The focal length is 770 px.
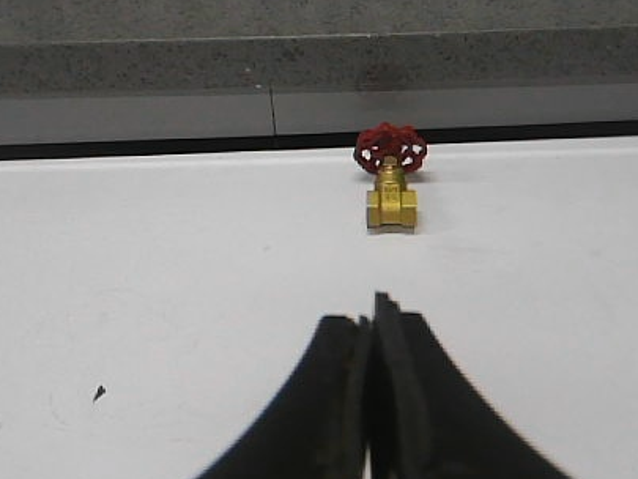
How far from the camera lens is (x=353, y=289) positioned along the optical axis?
1.574 feet

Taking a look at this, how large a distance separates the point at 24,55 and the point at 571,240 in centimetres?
39.4

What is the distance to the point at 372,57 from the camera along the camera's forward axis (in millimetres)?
541

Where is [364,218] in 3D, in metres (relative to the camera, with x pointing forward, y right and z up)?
(0.532, 0.032, 0.015)

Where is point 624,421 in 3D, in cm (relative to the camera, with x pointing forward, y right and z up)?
(39.2, 15.5, -9.2)

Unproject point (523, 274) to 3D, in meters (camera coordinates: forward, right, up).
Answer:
(0.478, 0.128, -0.022)

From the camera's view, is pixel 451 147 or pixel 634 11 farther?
pixel 451 147

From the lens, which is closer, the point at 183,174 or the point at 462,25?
the point at 462,25

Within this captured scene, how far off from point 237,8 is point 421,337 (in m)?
0.502

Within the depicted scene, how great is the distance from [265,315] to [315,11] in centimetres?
23.6

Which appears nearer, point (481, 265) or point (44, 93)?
point (481, 265)

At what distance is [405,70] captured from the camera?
54.8cm

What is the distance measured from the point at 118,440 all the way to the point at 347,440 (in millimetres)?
349

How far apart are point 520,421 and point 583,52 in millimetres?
274

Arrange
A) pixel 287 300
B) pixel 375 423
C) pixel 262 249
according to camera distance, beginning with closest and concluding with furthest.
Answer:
1. pixel 375 423
2. pixel 287 300
3. pixel 262 249

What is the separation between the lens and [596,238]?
1.636ft

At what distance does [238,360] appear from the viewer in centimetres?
44.3

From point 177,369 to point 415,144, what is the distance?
0.224 meters

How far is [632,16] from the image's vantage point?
20.43 inches

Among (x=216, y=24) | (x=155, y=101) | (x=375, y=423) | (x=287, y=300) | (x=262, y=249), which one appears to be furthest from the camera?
(x=155, y=101)

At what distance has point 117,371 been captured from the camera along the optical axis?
1.454 ft

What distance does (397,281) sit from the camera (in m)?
0.483

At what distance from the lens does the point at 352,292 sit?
47.9 centimetres
